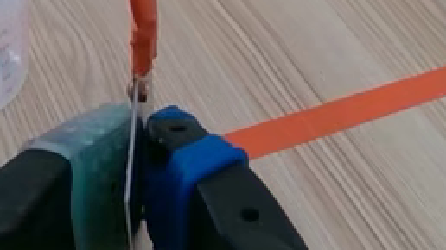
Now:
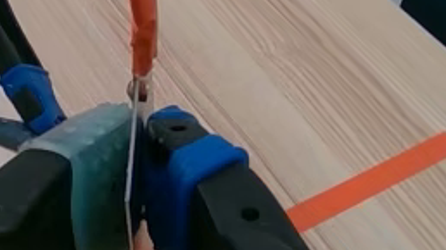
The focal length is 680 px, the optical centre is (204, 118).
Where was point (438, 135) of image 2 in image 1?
out of view
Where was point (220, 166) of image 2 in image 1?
on the gripper
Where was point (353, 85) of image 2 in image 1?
out of view
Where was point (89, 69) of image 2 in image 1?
out of view
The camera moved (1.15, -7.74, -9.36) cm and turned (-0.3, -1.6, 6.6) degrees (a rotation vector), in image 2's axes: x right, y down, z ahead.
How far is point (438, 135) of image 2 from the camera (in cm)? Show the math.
Same point in image 1: out of view, so can't triangulate
Depth ≈ 50.5 cm
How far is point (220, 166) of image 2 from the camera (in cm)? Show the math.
Same point in image 1: it moves with the camera, so can't triangulate
Depth ≈ 10.1 cm
